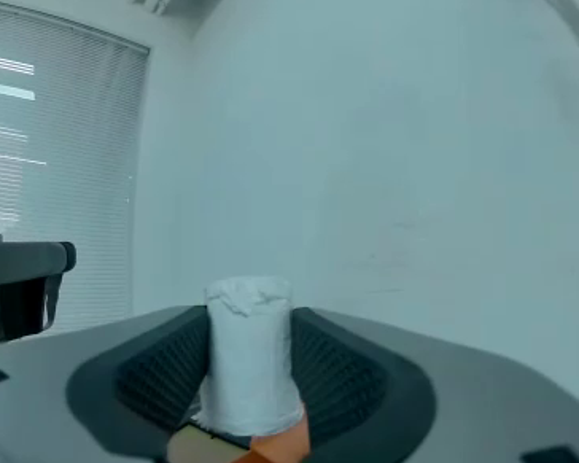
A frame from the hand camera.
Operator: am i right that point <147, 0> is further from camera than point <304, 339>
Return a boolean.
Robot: true
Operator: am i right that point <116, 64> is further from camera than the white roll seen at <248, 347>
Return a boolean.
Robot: true
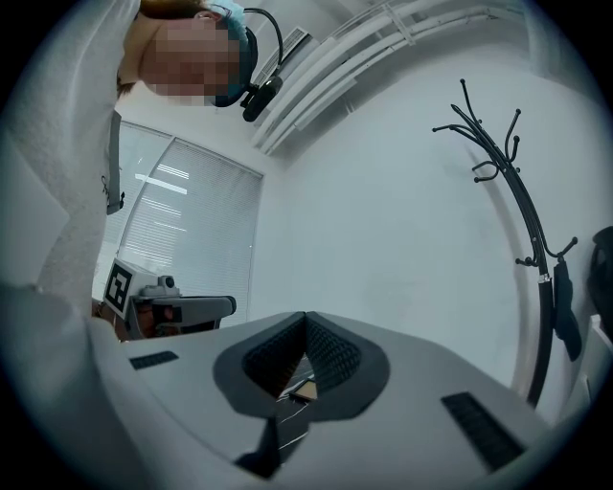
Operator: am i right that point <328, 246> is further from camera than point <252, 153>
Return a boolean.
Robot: false
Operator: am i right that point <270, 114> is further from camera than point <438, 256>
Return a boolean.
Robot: true
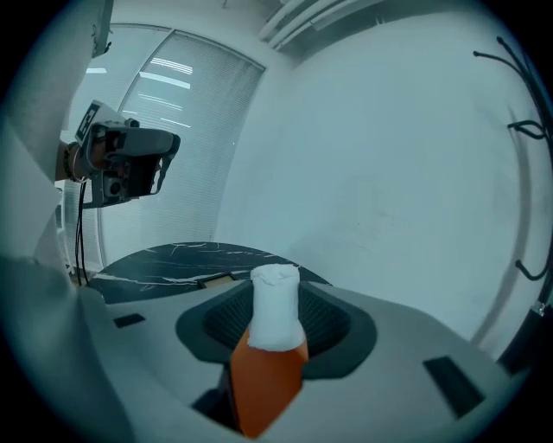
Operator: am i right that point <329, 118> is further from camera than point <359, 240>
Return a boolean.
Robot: true
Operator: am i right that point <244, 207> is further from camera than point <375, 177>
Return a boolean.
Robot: true
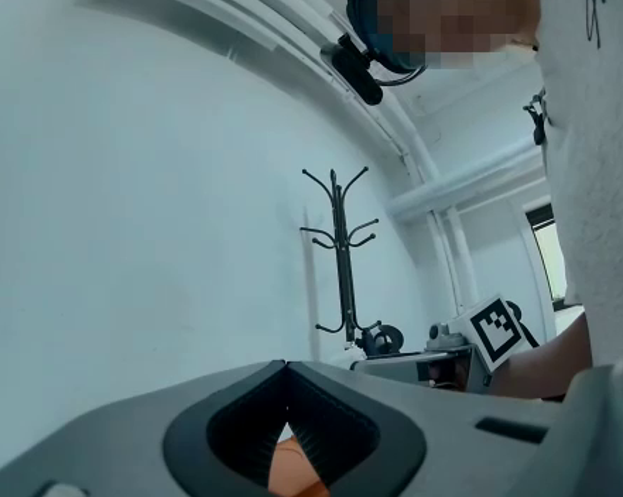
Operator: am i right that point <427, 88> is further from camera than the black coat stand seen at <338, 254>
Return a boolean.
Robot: true
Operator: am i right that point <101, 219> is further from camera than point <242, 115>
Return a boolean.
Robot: false
